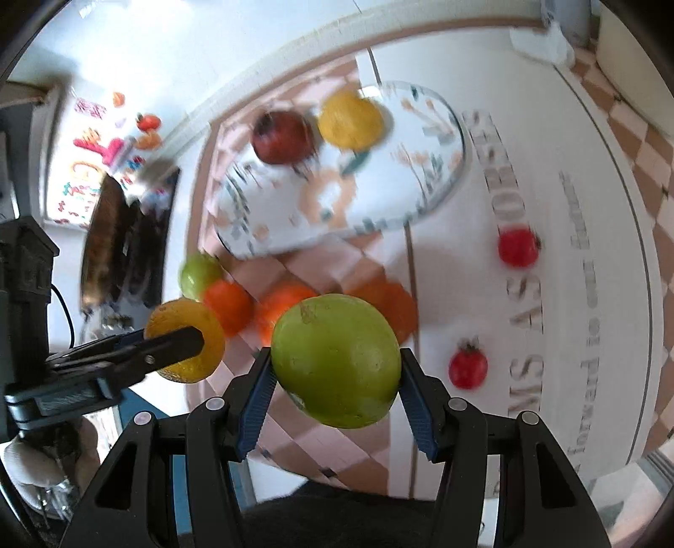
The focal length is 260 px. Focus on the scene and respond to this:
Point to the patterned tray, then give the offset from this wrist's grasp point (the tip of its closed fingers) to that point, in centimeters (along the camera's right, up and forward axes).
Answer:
(421, 186), offset (6.9, 11.7, 6.1)

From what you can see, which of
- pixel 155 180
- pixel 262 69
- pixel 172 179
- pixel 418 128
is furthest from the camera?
pixel 155 180

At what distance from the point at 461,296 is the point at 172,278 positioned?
16.93 inches

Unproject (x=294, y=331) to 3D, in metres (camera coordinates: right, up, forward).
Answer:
(-0.015, -0.017, 0.093)

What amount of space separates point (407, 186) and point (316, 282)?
0.386ft

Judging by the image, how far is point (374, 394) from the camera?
87 mm

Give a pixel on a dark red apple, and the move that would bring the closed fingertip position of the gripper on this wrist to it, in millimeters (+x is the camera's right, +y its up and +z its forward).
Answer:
(282, 137), offset (-49, 173, 79)

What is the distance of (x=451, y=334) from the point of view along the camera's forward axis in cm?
18.0

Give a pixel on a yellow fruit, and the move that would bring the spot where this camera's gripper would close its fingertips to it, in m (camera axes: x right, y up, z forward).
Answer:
(350, 120), offset (0.011, 0.171, 0.052)

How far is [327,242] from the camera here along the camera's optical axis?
24.0 centimetres

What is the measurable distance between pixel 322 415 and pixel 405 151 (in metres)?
0.214

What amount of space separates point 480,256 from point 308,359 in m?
0.155

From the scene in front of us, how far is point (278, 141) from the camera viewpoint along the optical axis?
0.210m

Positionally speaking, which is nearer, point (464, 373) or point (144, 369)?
point (144, 369)

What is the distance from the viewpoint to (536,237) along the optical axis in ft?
0.447

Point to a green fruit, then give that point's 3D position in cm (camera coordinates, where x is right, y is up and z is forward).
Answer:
(335, 361), at (0.0, -2.5, 8.6)

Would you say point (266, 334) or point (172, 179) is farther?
point (172, 179)

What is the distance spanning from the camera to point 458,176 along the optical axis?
7.34 inches

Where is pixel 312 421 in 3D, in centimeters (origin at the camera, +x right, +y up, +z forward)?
(-2.2, -13.1, 22.7)

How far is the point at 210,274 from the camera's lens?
0.915ft

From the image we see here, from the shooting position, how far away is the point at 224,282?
26.2cm
